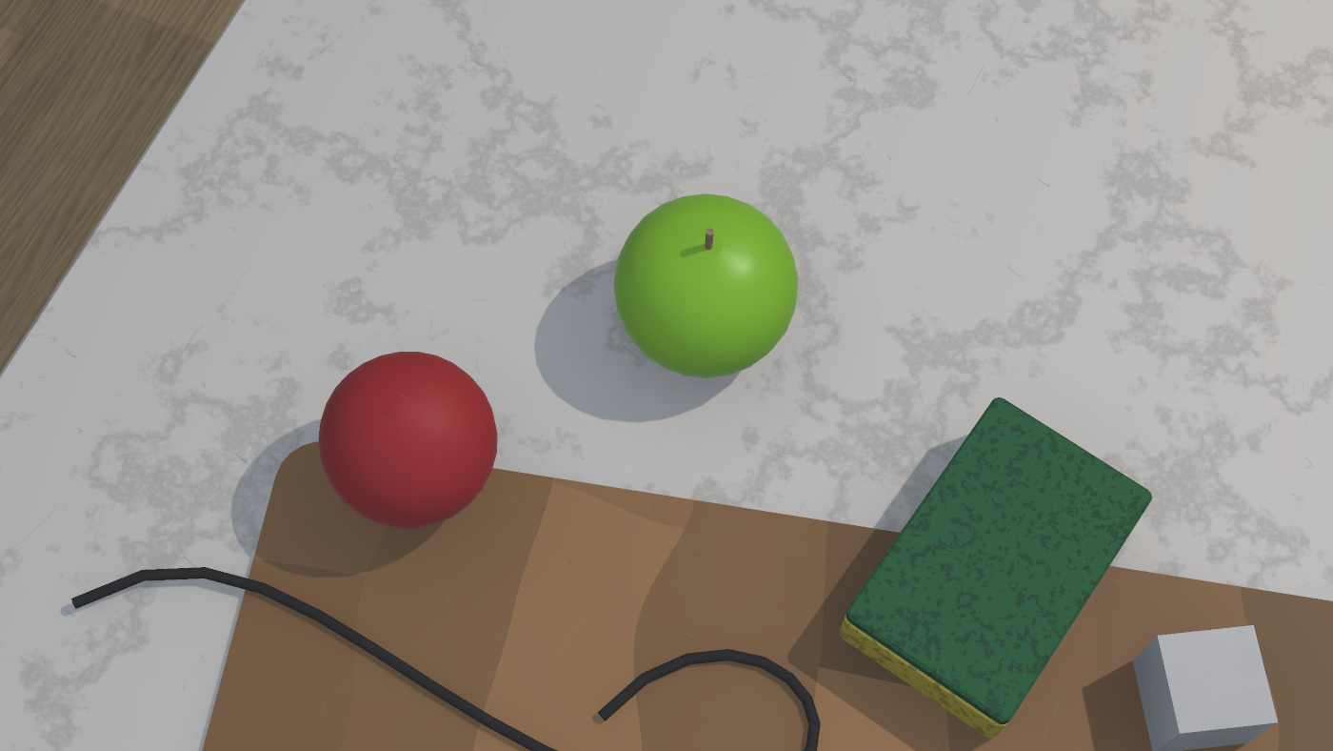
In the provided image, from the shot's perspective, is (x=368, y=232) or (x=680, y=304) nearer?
(x=680, y=304)

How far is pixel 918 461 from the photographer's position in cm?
60.0

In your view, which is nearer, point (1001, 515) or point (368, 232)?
point (1001, 515)

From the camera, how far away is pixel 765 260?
57.1 cm

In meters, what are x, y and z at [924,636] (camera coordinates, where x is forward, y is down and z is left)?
(0.546, 0.080, -0.079)

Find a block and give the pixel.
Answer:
[1203,689]

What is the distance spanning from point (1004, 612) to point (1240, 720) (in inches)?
2.99

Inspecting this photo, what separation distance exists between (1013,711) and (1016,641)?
22 millimetres

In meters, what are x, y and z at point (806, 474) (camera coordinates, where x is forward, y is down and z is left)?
(0.598, 0.033, -0.047)

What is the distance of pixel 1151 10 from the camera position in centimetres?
67.4

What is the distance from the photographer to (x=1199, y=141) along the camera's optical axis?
0.651 meters

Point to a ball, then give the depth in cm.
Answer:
(407, 439), 54.0 cm

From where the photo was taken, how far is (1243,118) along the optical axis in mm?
655

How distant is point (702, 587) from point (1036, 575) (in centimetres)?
10.7

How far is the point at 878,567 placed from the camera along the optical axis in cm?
55.5

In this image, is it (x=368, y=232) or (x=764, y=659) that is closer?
(x=764, y=659)

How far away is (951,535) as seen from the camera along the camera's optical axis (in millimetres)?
559

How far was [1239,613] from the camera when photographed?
0.578 meters

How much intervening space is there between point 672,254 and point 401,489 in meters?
0.114
